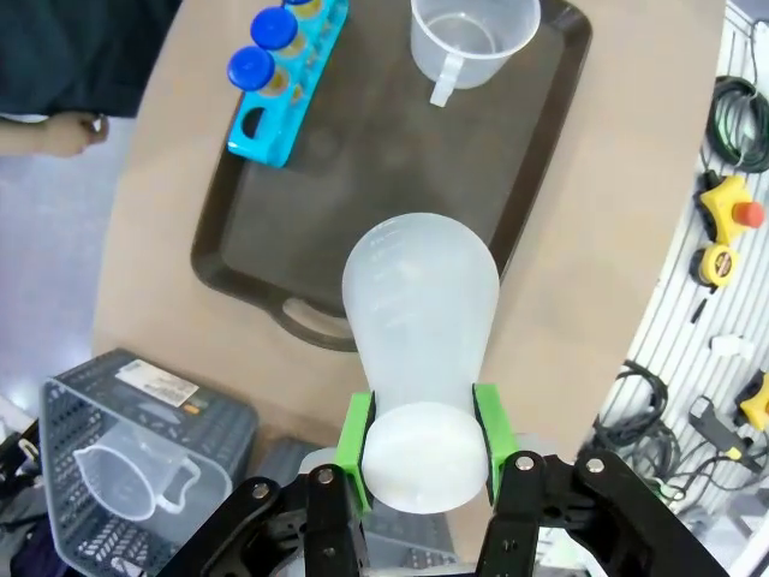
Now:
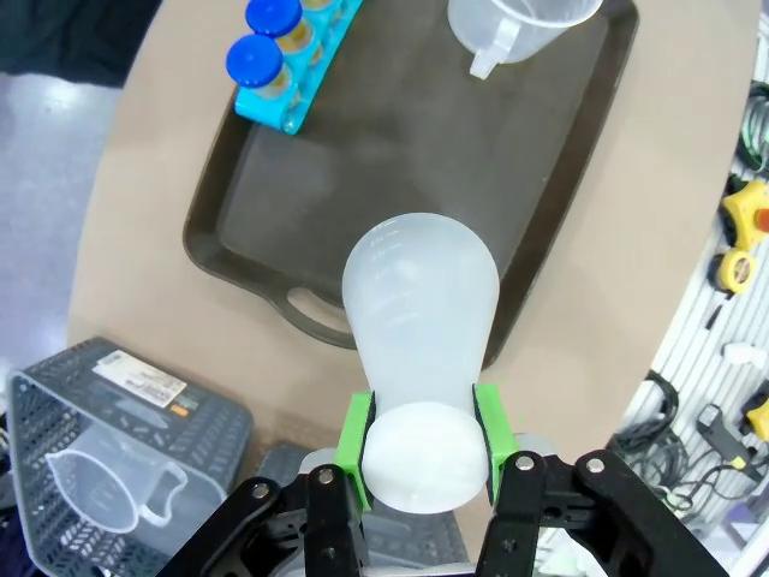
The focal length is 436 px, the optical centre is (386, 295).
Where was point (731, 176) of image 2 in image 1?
[708, 172]
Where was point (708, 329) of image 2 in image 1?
[694, 324]
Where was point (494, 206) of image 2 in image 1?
[462, 219]
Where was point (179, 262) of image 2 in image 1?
[188, 281]
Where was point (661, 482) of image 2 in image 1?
[654, 474]
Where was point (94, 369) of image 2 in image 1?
[116, 375]
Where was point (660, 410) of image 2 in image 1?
[649, 403]
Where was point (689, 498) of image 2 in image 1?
[683, 489]
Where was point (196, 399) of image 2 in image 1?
[206, 400]
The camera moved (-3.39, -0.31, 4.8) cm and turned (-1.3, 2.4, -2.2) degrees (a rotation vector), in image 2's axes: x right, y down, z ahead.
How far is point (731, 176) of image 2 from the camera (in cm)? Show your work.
In image 1: (708, 172)
Lens distortion: too large to triangulate
Estimated depth ≈ 46.3 cm
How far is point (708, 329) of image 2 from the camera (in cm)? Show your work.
In image 1: (694, 324)
Lens distortion: too large to triangulate
Estimated depth ≈ 53.3 cm
